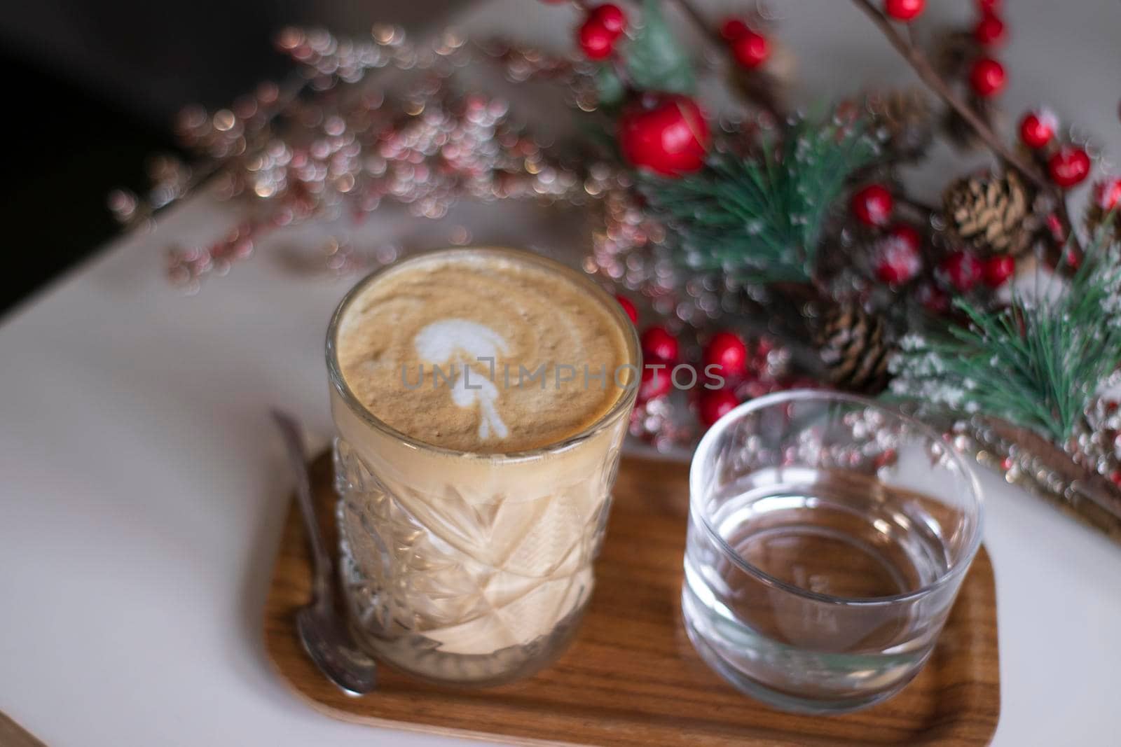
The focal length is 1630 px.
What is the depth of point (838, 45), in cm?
70.2
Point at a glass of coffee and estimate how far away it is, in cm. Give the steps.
Pixel: (474, 457)
Edges: (457, 682), (494, 248)
Span in pixels = sqrt((494 - 457)^2 + (682 - 248)^2) = 436 px
True span: about 11.6 cm
Depth = focal length * true span / span in pixels = 1630 * 11.6 / 436 = 43.4 cm
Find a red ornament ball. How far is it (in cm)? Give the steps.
Pixel: (664, 134)
Edges: (619, 124), (707, 143)
Span in pixels = sqrt((707 - 619)^2 + (143 - 124)^2) = 90 px
True span: about 3.0 cm
Depth = focal length * true span / span in pixels = 1630 * 3.0 / 90 = 54.3 cm
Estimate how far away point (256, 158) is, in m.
0.595
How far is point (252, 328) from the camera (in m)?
0.564
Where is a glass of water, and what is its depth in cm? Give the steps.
Pixel: (825, 548)
Edges: (787, 709), (859, 398)
Span in pixels = sqrt((859 - 787)^2 + (709 - 398)^2) = 319 px
True span: about 9.5 cm
Depth = focal length * true span / span in pixels = 1630 * 9.5 / 319 = 48.5 cm
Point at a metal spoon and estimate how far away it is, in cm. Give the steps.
Pixel: (322, 607)
Edges: (282, 412), (349, 694)
Span in pixels = sqrt((349 - 282)^2 + (694 - 412)^2) = 290 px
True span: about 8.1 cm
Depth = focal length * true span / span in pixels = 1630 * 8.1 / 290 = 45.5 cm
